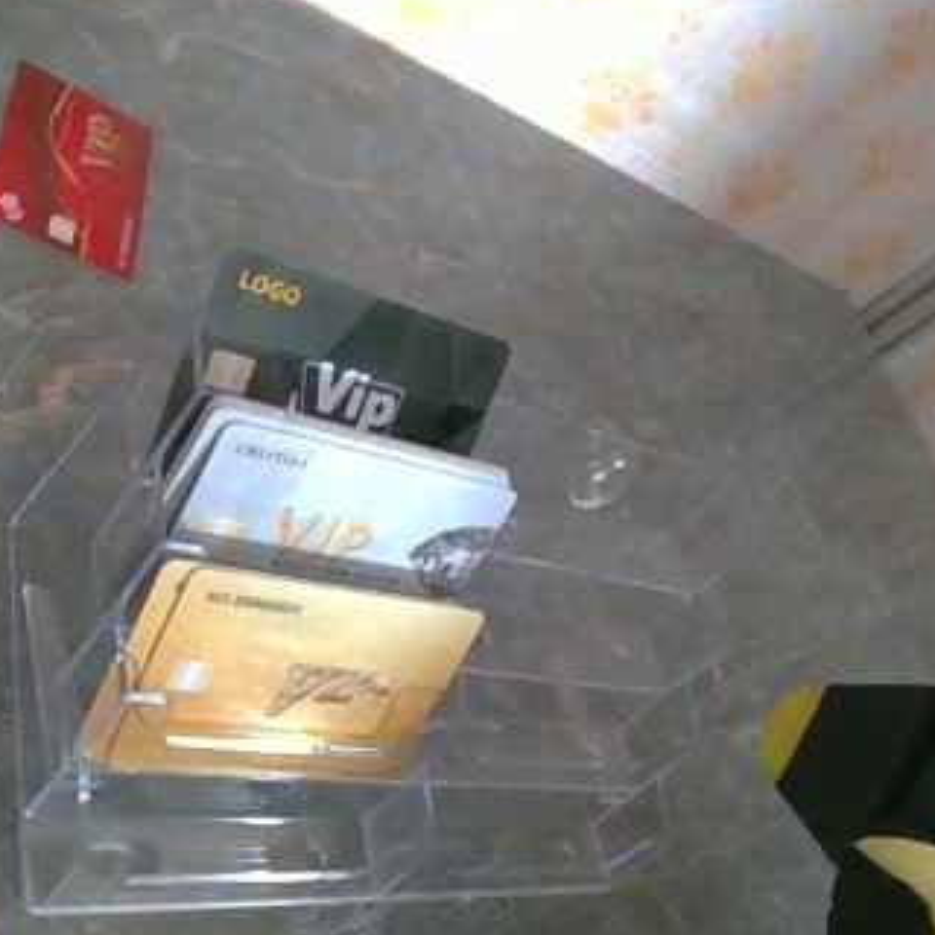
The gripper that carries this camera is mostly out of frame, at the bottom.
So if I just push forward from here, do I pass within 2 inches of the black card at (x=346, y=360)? Yes
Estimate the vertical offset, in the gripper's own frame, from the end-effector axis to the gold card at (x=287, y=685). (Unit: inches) 4 inches down
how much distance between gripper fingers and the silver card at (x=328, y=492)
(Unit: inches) 7 inches
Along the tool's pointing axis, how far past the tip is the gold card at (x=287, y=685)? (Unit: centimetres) 15 centimetres
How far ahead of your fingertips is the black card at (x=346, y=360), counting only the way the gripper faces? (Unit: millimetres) 183 millimetres
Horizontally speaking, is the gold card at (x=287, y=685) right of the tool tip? No
